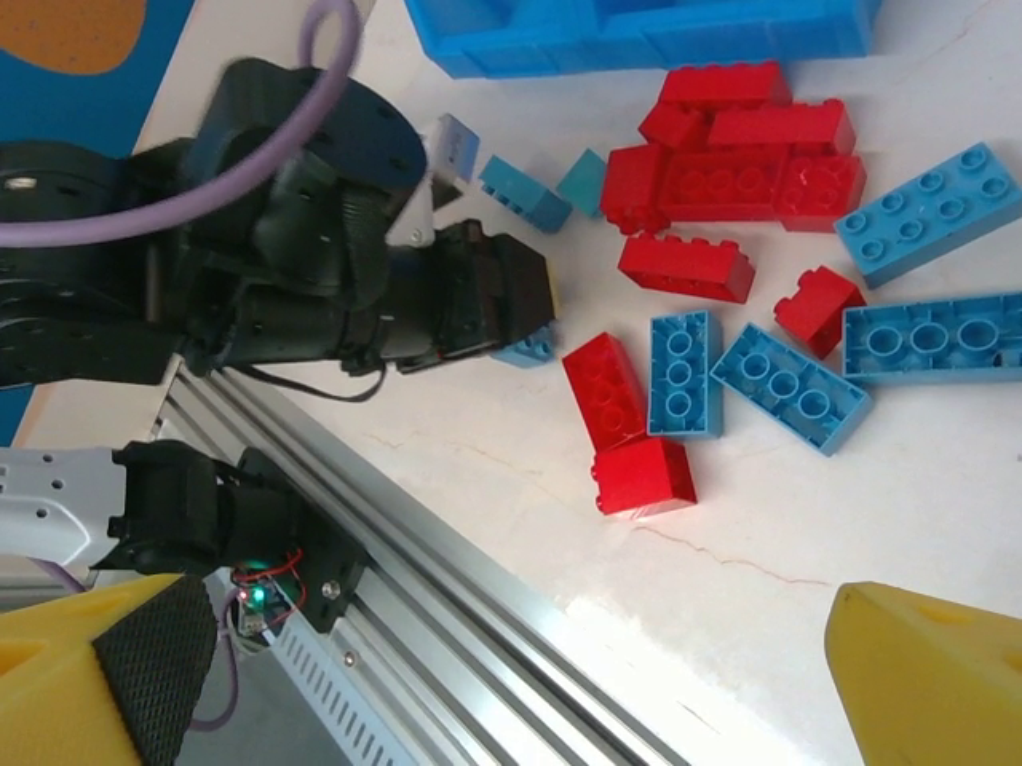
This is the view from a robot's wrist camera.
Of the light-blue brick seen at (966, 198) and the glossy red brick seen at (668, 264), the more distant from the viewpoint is the glossy red brick.
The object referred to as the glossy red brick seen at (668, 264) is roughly 7.0cm long.
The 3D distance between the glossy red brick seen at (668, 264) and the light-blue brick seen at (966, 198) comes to 12.9cm.
